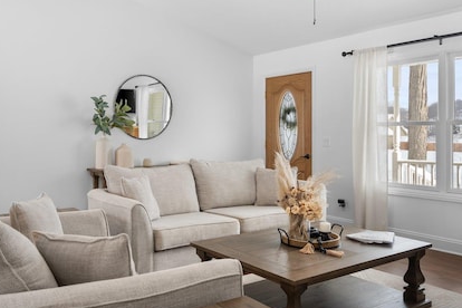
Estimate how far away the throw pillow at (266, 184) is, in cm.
450.8
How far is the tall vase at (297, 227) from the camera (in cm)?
285.7
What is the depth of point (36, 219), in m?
2.186
